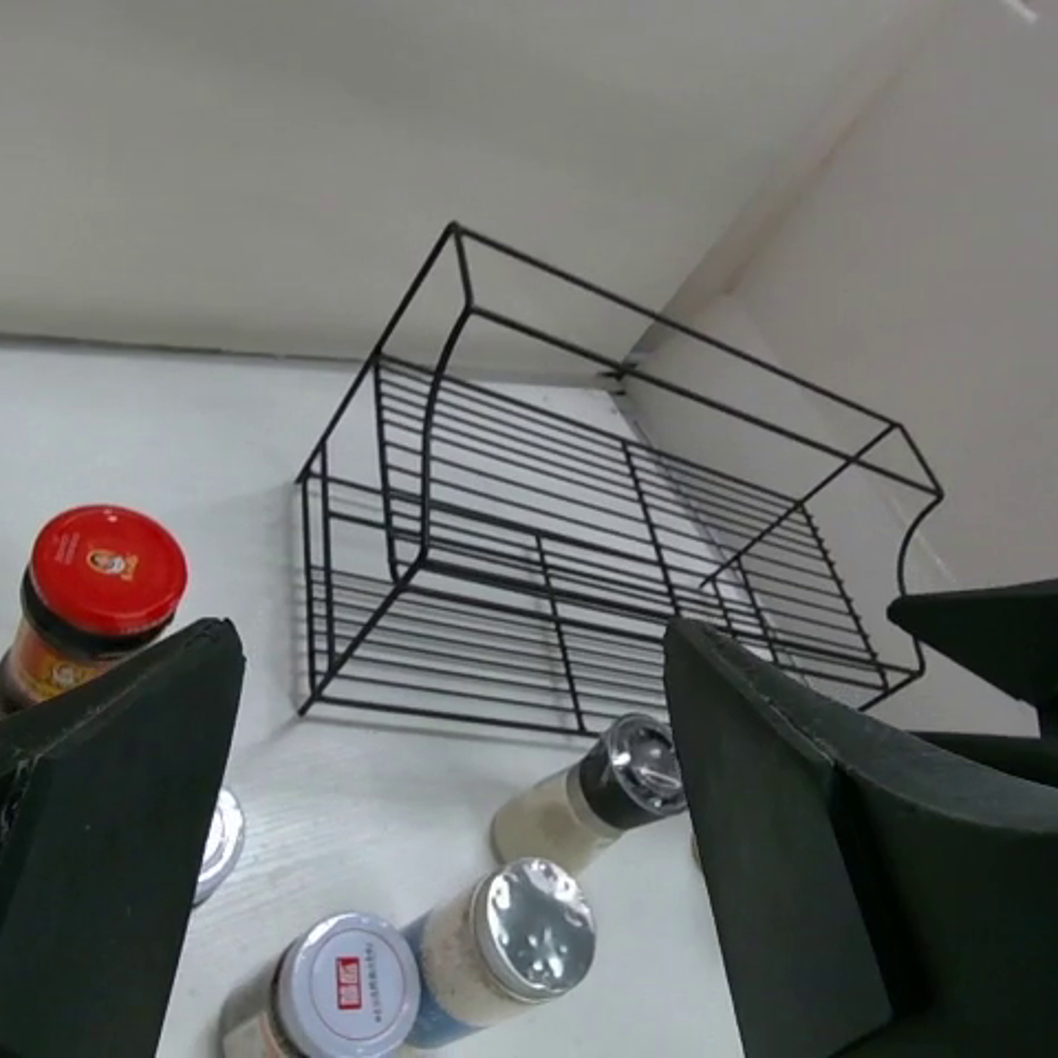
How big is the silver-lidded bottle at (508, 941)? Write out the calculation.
Physical size ≈ 8.1 cm
Opposite edges: (422, 980), (587, 907)
Size in pixels = √((587 − 422)² + (980 − 907)²) = 180 px
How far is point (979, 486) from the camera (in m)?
0.801
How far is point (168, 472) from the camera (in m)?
0.606
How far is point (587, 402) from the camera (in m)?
0.996
